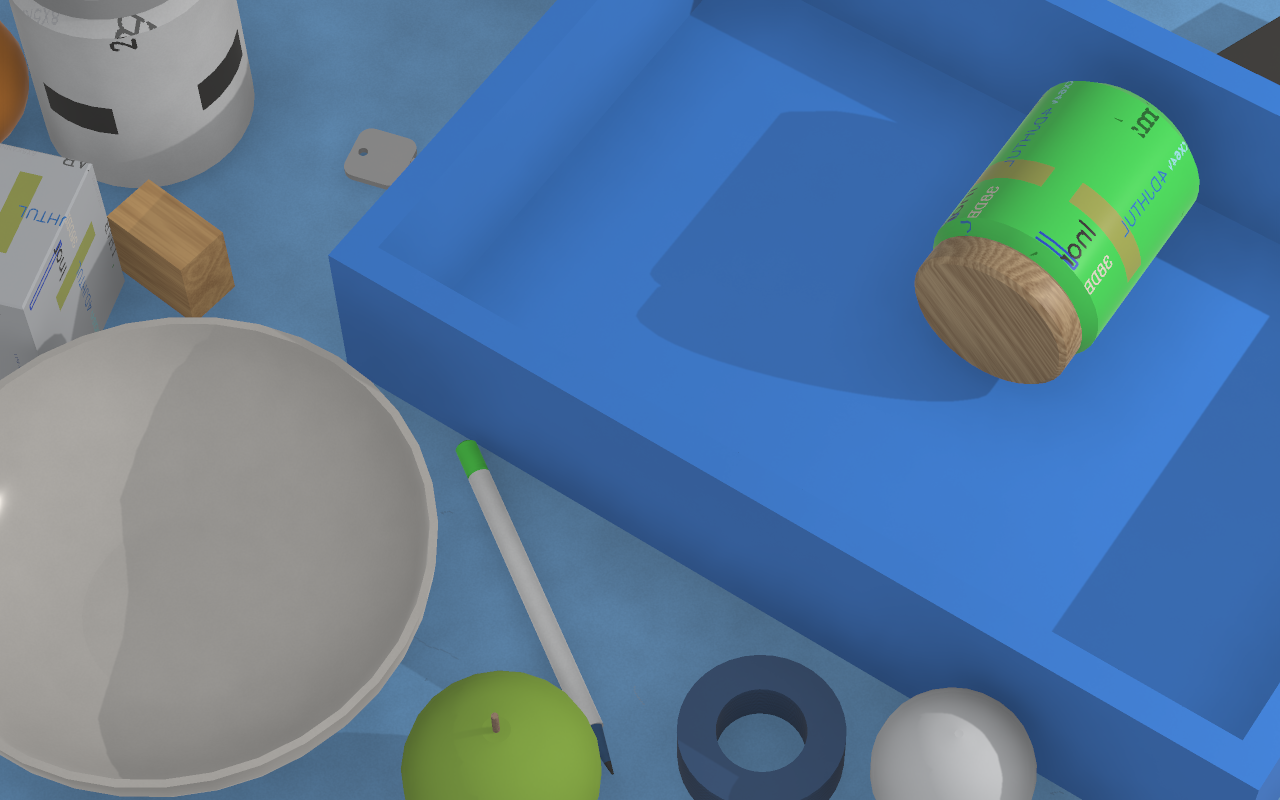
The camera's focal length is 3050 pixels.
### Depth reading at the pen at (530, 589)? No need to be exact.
44 in

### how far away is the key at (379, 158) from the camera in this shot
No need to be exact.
48 in

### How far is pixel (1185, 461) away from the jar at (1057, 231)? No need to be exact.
4 in

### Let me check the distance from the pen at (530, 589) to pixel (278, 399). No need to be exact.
5 in

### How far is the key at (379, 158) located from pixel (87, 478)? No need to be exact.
7 in

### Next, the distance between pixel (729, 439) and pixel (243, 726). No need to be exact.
8 in

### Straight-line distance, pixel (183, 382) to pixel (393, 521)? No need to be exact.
4 in

